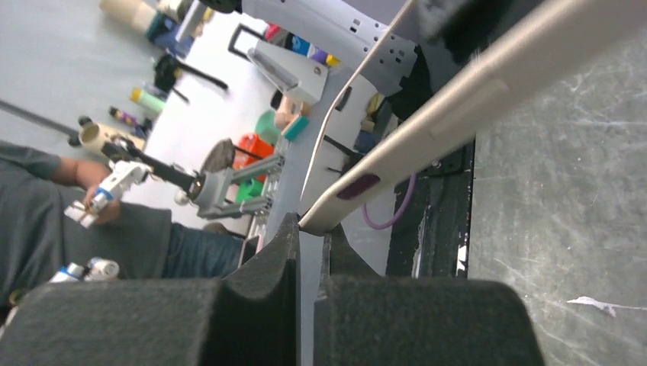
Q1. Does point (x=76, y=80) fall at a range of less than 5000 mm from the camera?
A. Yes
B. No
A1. A

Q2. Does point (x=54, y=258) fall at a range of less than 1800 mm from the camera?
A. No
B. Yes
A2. B

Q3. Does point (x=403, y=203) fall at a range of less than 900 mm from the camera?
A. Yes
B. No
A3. A

